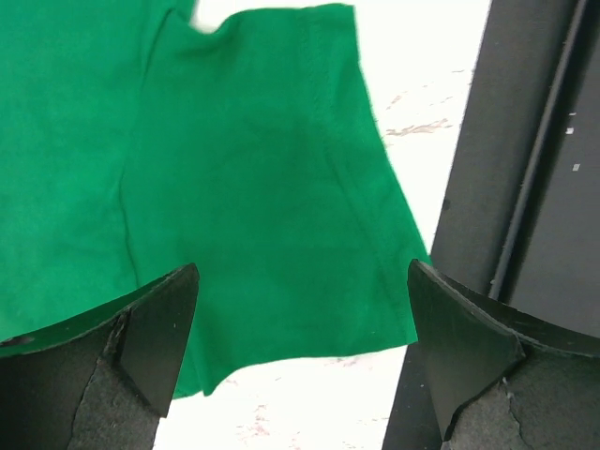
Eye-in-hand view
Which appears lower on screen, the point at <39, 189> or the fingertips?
the fingertips

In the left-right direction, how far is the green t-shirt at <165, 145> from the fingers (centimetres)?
left by 6 centimetres

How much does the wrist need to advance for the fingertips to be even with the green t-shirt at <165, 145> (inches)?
2 inches

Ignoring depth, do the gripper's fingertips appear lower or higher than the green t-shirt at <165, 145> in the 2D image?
lower

